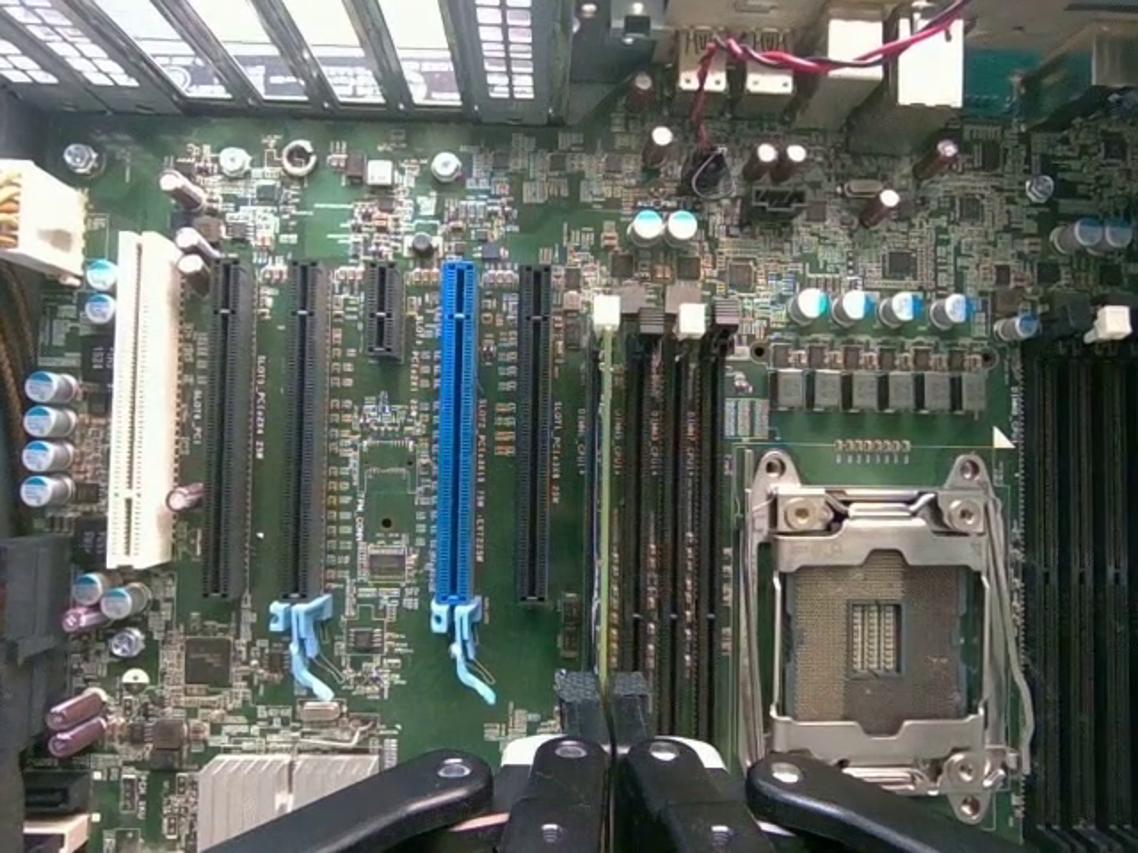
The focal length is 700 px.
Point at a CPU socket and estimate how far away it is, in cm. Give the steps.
Pixel: (881, 606)
Endpoints: (774, 649), (1010, 619)
Apparent span = √((1010 - 774)² + (649 - 619)²) = 238 px
Actual span ≈ 6.7 cm
Distance = focal length × actual span / apparent span = 700 × 6.7 / 238 = 19.7 cm
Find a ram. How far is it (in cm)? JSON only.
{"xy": [605, 516], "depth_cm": 18.7}
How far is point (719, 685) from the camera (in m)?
0.193
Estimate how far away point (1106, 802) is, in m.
0.195
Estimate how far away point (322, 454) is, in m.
0.190
